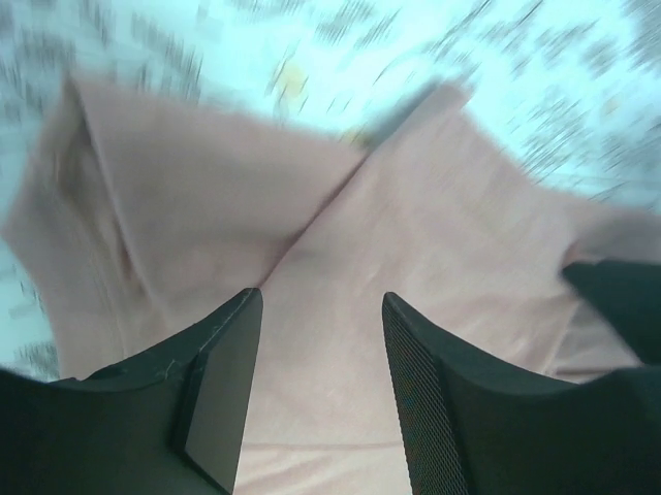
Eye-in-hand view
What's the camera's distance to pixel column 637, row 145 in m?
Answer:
0.225 meters
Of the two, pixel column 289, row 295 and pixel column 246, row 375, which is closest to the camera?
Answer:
Pixel column 246, row 375
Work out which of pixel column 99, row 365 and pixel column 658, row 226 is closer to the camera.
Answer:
Pixel column 99, row 365
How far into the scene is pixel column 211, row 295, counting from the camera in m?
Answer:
0.175 meters
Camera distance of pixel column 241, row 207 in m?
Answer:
0.165 meters
